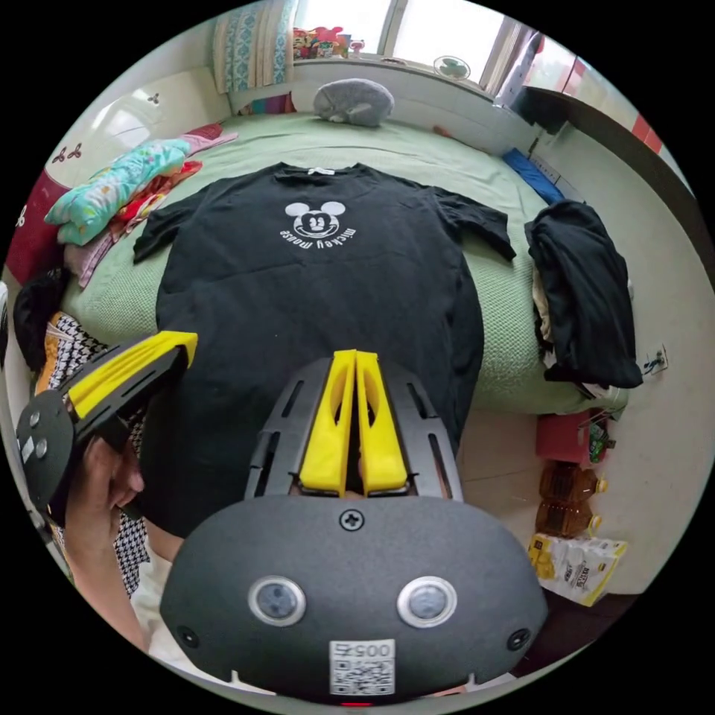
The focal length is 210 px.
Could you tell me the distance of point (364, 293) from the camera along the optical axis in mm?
302

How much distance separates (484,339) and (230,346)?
1.303 feet

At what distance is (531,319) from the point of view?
0.34m

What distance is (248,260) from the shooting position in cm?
31.1

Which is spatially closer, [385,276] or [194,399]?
[194,399]

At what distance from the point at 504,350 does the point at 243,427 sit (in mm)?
425

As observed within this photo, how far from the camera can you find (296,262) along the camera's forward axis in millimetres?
316

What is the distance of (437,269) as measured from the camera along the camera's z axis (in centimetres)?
33.4

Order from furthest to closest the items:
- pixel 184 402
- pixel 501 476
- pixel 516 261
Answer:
1. pixel 501 476
2. pixel 516 261
3. pixel 184 402

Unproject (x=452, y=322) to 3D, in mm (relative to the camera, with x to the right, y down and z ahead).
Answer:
(148, -61, 307)

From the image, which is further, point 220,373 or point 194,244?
point 194,244

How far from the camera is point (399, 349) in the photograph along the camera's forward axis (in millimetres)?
278

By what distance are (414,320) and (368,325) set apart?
0.07m

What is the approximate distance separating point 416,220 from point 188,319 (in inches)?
18.83

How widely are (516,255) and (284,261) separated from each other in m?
0.52

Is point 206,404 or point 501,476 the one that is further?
point 501,476

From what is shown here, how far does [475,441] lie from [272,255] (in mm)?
957

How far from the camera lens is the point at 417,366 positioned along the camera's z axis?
0.28 meters

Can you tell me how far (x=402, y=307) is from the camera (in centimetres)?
29.4

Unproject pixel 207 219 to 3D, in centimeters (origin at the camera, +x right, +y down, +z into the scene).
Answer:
(-33.3, -31.1, 32.0)

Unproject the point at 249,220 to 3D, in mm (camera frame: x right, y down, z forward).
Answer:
(-223, -289, 335)

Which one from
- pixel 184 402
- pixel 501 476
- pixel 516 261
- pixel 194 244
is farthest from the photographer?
pixel 501 476

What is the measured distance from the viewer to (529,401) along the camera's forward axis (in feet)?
1.19
